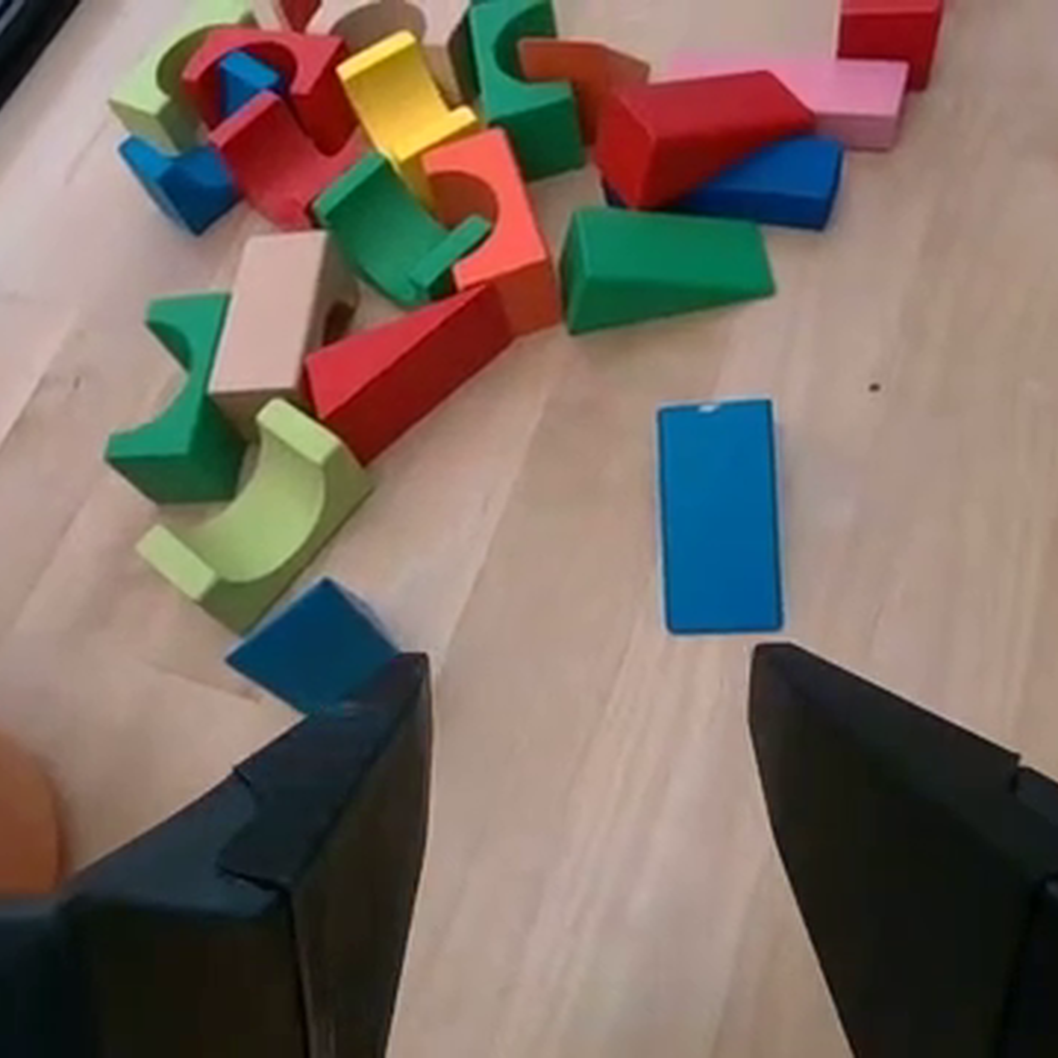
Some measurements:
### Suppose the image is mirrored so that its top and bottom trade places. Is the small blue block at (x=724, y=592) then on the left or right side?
right

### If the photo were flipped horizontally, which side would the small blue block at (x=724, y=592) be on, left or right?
left

